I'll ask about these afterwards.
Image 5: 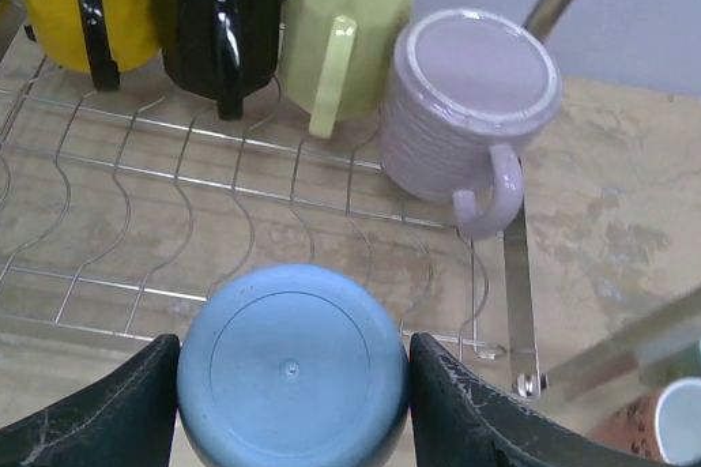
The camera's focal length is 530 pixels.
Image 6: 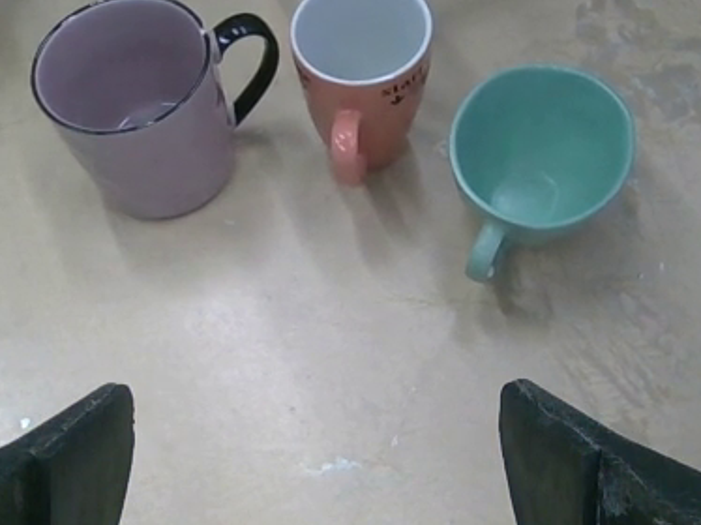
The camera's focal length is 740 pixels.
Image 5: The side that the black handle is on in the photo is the left.
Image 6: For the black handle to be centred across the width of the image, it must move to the right.
